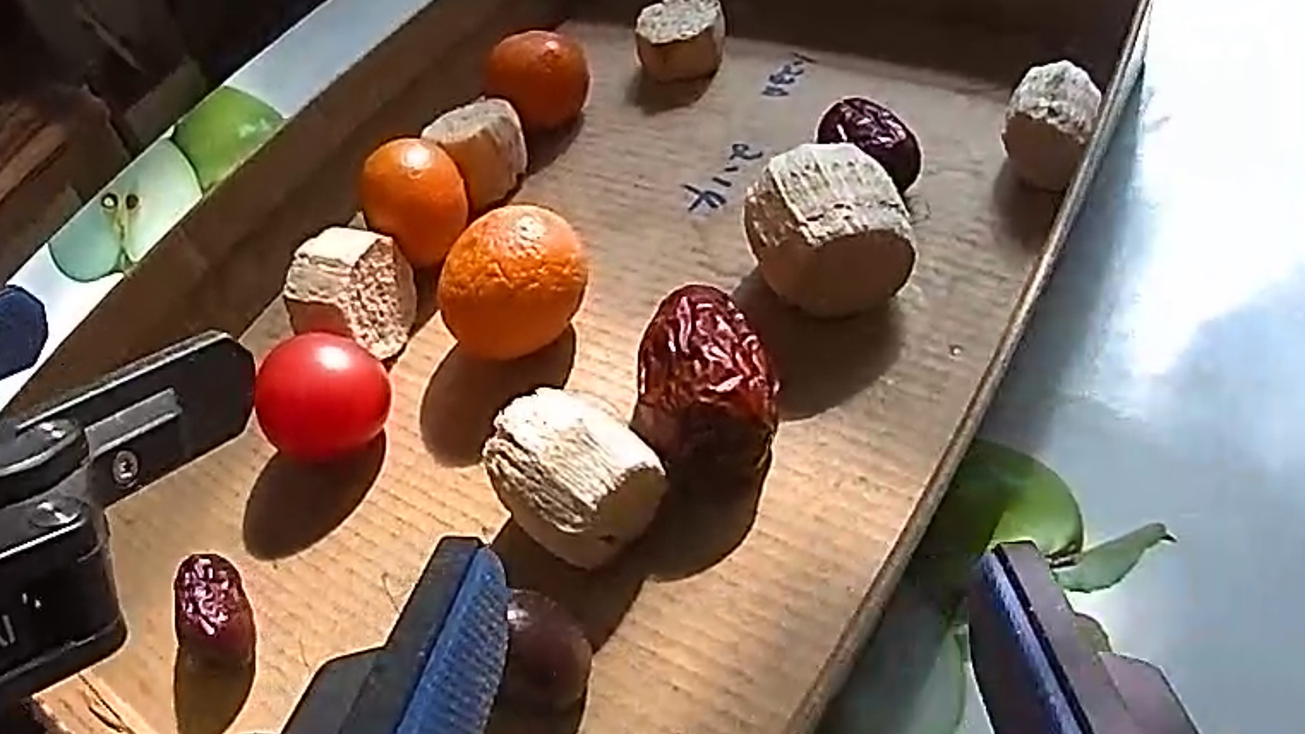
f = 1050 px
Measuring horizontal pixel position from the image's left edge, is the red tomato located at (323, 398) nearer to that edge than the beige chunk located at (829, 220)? yes
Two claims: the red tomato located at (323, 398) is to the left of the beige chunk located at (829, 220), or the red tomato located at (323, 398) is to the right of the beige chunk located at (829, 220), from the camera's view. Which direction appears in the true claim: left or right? left
